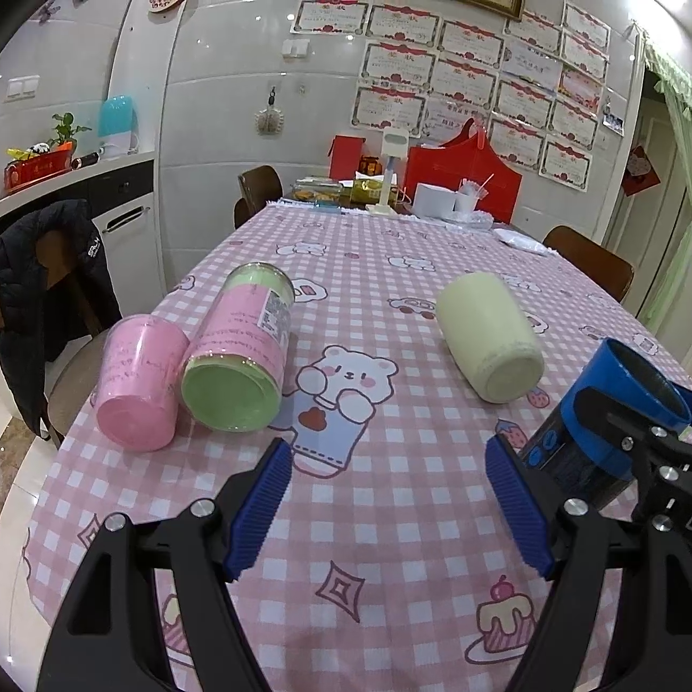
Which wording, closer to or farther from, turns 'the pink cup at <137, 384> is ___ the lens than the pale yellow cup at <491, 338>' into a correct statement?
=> closer to
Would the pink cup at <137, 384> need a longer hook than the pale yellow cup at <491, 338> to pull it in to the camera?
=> no
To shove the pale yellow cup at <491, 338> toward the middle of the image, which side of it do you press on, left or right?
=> right
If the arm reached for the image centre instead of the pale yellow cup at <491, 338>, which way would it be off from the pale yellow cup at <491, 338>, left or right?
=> left
